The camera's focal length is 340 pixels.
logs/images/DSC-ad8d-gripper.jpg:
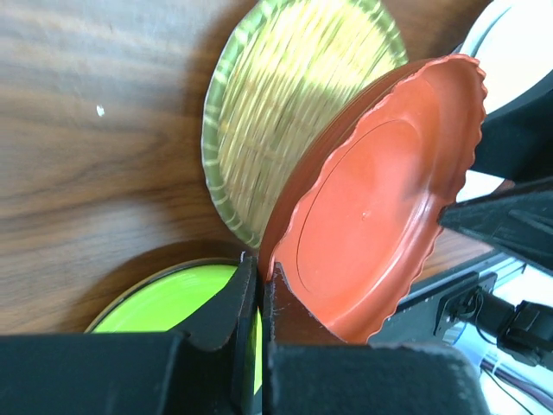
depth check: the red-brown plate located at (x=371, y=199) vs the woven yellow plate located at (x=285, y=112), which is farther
the woven yellow plate
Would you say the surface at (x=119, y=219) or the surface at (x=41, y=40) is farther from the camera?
the surface at (x=119, y=219)
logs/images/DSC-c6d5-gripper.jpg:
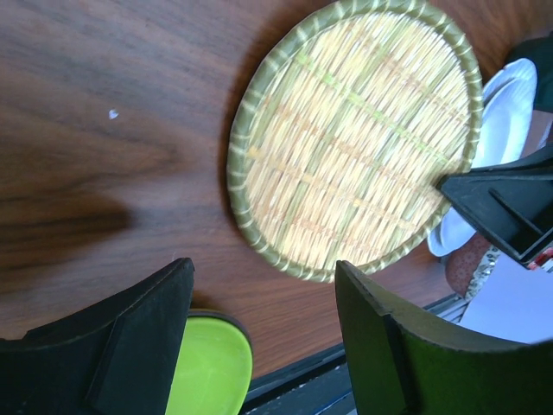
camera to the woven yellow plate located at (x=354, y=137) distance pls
20 centimeters
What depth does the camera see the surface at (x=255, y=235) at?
19 centimeters
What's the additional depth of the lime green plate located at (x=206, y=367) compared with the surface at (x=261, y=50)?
5 centimeters
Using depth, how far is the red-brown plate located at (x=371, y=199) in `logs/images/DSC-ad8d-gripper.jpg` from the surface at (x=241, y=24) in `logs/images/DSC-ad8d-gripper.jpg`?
11 centimeters
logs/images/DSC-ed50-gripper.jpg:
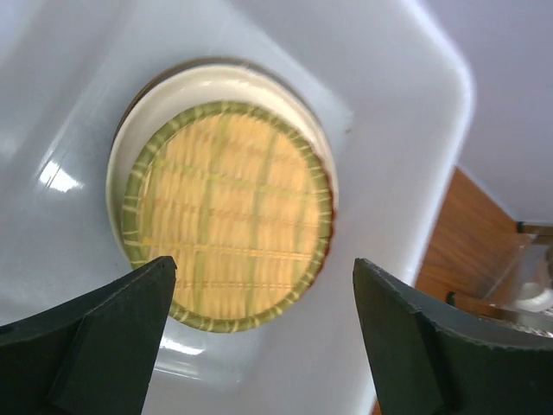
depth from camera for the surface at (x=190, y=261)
25 centimeters
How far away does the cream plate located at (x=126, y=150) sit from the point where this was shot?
24 centimeters
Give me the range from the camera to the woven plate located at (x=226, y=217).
27 centimeters
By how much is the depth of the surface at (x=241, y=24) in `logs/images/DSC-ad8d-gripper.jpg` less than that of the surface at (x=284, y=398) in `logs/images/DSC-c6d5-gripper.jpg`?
17 centimeters
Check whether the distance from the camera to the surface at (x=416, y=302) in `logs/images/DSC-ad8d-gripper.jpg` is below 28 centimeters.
no
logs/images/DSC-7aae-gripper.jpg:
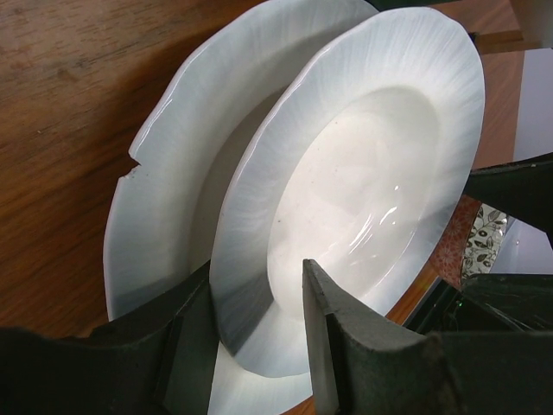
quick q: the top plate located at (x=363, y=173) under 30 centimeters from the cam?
yes
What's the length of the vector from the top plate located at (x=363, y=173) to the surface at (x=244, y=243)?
10 centimeters
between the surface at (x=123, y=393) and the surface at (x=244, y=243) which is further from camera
the surface at (x=244, y=243)
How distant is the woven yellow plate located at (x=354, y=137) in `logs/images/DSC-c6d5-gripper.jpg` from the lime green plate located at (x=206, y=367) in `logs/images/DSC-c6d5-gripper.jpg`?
17 centimeters
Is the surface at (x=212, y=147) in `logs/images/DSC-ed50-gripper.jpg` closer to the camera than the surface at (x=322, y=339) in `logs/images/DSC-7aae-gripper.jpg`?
no
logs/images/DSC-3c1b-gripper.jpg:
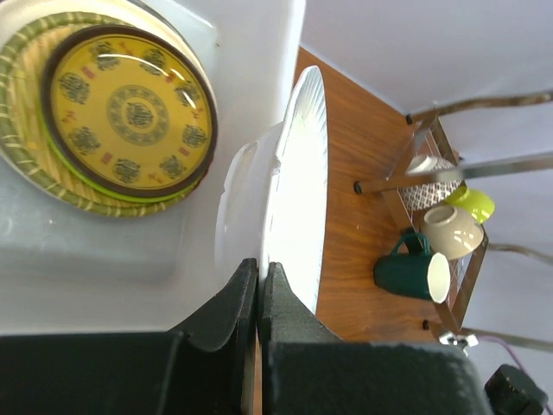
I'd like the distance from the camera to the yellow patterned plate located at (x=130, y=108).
30 centimeters
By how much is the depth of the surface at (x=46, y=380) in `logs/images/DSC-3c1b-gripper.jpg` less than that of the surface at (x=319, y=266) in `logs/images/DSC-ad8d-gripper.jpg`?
14 centimeters
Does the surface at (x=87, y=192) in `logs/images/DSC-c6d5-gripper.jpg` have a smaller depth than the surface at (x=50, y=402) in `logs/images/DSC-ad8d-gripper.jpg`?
no
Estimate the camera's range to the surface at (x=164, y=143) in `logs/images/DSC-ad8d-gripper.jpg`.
18 centimeters
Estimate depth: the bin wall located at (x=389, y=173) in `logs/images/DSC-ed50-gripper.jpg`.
33 centimeters
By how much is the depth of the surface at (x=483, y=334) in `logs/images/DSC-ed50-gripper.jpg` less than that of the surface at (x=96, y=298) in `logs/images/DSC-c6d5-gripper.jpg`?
9 centimeters
